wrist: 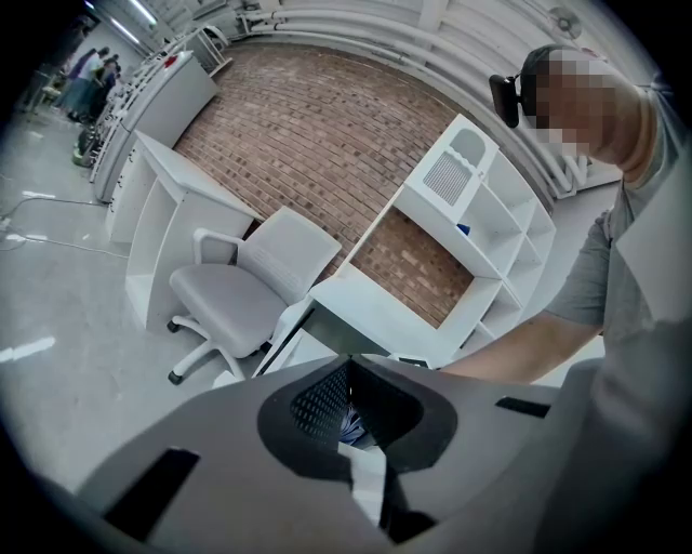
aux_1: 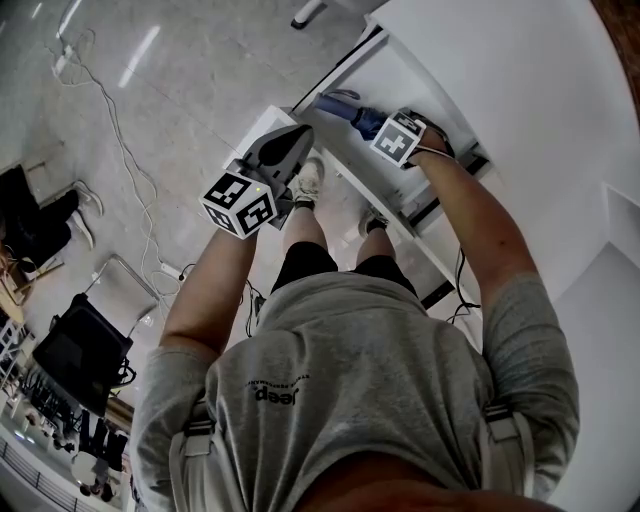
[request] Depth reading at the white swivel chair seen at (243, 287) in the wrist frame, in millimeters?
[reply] The depth is 708 millimeters.
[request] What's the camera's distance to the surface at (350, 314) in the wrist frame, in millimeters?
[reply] That's 362 millimeters.
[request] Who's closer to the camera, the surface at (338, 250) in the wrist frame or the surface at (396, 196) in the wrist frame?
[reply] That would be the surface at (396, 196) in the wrist frame.
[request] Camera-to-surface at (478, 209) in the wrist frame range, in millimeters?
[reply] It's about 777 millimeters away.
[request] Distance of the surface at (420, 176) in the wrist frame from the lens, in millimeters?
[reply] It's roughly 614 millimeters from the lens.
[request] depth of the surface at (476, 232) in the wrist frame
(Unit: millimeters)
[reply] The depth is 846 millimeters.
